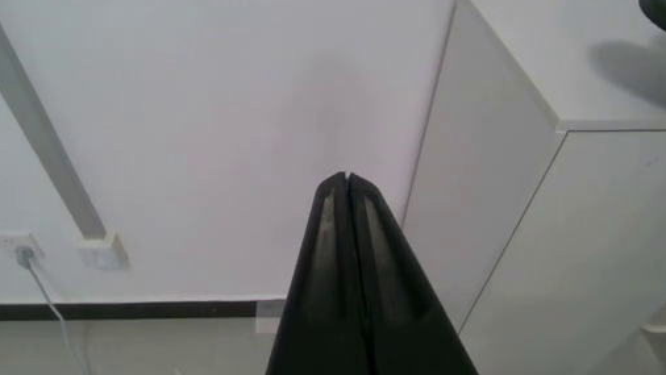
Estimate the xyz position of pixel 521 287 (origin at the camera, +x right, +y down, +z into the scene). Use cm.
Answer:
(21.3, 11.4, 49.6)

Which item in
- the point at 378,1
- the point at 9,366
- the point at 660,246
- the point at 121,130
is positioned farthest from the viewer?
the point at 9,366

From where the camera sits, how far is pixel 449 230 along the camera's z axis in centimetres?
60.3

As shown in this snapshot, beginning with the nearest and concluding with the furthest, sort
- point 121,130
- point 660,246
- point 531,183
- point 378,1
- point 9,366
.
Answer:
point 531,183 < point 660,246 < point 378,1 < point 121,130 < point 9,366

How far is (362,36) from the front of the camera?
59.4 cm

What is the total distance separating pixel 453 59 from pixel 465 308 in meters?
0.32

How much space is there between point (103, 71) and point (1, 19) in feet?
0.42

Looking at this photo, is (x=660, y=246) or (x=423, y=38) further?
(x=423, y=38)

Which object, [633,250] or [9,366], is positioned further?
[9,366]

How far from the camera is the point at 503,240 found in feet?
1.45

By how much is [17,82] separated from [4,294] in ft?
2.11

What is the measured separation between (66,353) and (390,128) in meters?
0.93

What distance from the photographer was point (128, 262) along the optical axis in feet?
2.96

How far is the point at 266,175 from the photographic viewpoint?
0.75 metres

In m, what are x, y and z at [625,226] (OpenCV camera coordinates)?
(0.283, 0.039, 0.430)

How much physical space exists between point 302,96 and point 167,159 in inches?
10.00

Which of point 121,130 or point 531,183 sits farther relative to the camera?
point 121,130

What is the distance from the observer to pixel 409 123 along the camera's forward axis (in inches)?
27.51

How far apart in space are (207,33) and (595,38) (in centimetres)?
44.4

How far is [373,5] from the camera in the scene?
1.864 ft

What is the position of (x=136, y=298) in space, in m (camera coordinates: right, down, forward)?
(-0.470, 0.264, 0.996)

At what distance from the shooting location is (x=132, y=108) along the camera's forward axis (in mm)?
639

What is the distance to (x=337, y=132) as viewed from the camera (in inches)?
27.54
